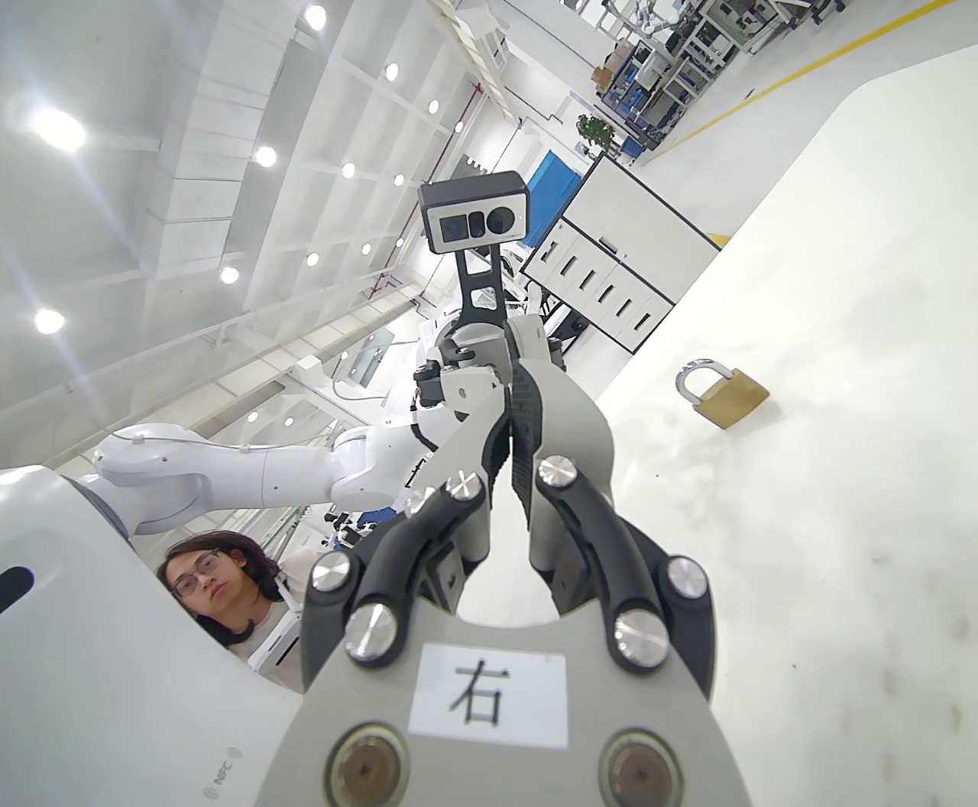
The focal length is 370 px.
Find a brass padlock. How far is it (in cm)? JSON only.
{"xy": [735, 396], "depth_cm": 27.6}
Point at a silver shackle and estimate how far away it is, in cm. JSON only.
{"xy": [697, 362], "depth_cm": 28.5}
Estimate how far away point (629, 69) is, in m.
4.371
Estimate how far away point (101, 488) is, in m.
0.400
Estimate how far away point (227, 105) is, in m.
2.652
